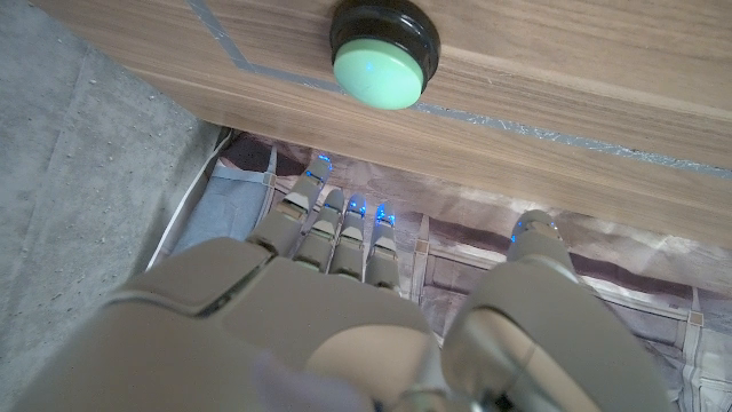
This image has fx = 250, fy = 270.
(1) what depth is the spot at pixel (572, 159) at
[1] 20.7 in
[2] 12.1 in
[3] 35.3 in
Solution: [2] 12.1 in
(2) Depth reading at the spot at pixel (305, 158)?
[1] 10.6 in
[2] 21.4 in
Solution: [2] 21.4 in
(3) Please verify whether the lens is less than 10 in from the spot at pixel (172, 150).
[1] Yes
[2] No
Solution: [2] No
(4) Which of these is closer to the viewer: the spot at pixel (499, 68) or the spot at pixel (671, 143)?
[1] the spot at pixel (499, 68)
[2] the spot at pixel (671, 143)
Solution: [1] the spot at pixel (499, 68)
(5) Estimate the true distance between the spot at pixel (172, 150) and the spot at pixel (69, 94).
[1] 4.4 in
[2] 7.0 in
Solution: [2] 7.0 in
